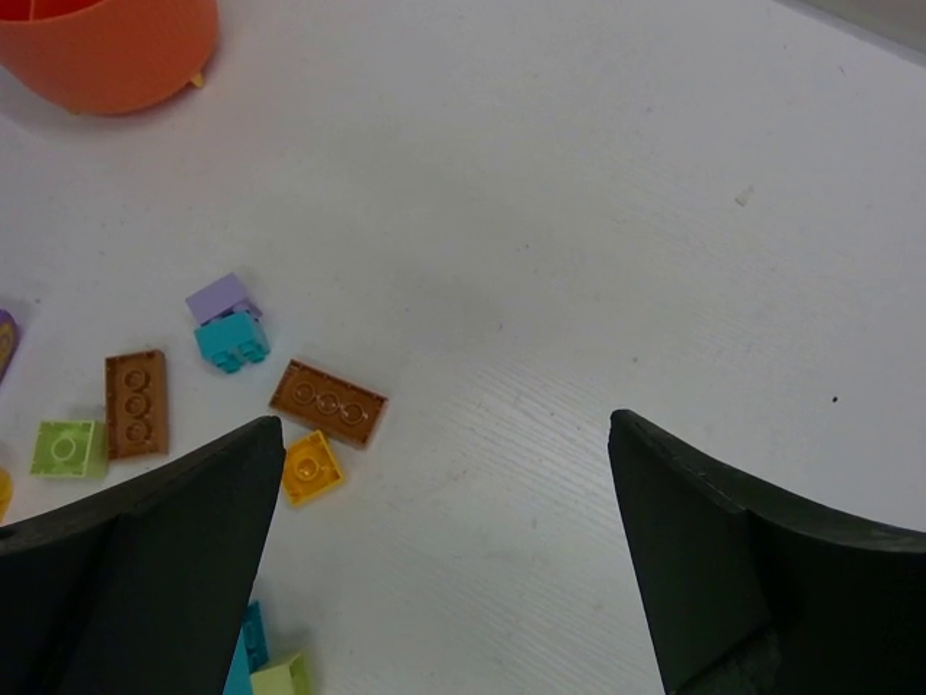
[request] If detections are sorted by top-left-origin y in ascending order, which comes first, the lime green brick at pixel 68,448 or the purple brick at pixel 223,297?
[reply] The purple brick.
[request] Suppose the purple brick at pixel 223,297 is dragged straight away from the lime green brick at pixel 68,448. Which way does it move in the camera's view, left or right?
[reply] Right.
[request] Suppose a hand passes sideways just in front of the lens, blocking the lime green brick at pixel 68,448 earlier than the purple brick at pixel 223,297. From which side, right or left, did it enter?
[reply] Left.
